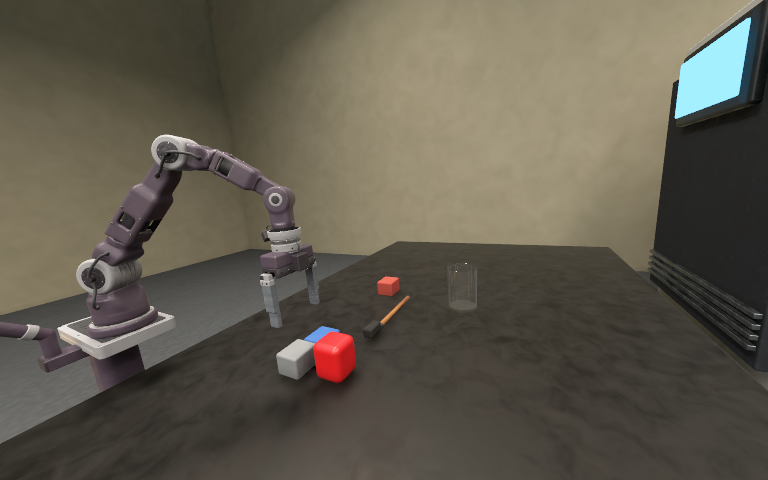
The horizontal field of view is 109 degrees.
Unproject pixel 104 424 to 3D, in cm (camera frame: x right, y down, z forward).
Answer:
(-55.8, 36.8, 54.7)

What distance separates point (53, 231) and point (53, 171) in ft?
2.821

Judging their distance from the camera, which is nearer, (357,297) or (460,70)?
(357,297)

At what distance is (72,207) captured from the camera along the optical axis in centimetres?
410.3

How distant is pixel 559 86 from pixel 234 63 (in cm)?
606.6

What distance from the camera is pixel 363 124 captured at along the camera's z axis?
4.685 metres

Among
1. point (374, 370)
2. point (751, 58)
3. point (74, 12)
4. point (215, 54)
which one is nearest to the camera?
point (374, 370)

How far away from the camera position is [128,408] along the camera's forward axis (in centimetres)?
58.5

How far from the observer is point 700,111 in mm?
1855

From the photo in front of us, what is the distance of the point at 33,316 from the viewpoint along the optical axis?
135.29 inches

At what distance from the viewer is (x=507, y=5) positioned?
3450 mm

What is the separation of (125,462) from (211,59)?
7557 millimetres

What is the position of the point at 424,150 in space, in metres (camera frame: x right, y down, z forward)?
(0.635, -1.404, 4.302)

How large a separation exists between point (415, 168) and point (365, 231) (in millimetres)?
1481

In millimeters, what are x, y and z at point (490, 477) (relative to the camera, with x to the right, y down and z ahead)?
(154, 343, 396)

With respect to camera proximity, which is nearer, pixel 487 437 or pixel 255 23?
pixel 487 437

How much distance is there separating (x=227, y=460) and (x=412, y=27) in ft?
16.459

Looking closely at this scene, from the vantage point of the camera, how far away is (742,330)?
147.7 centimetres

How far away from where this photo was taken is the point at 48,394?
1951 millimetres

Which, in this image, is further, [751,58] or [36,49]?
[36,49]

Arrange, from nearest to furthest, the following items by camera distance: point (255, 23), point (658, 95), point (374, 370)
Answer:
point (374, 370)
point (658, 95)
point (255, 23)

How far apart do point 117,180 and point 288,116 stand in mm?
3038

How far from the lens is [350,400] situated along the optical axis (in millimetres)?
560
